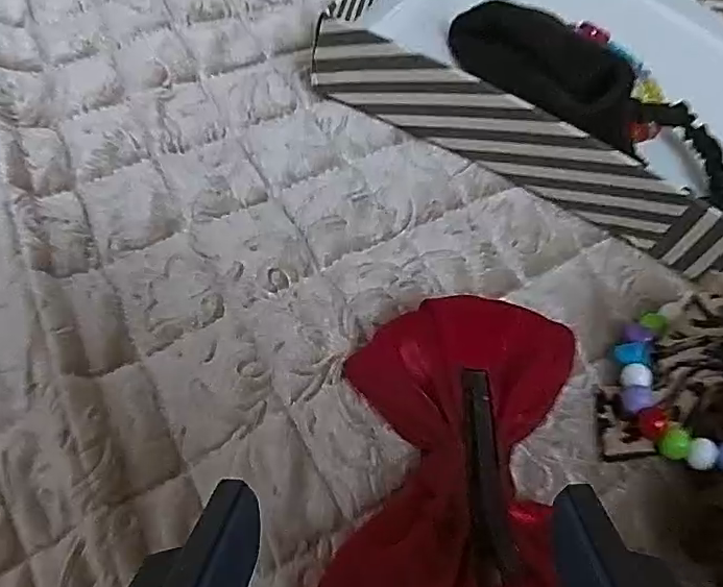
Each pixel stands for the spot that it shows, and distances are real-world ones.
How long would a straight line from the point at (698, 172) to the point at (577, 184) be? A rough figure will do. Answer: 9 centimeters
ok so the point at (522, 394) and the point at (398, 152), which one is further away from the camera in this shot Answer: the point at (398, 152)
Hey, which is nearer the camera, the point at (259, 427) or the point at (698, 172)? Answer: the point at (259, 427)
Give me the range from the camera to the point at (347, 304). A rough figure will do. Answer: 19 centimeters
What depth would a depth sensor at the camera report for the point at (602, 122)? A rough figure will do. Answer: 20 centimeters
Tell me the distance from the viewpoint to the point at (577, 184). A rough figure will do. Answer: 22 centimeters
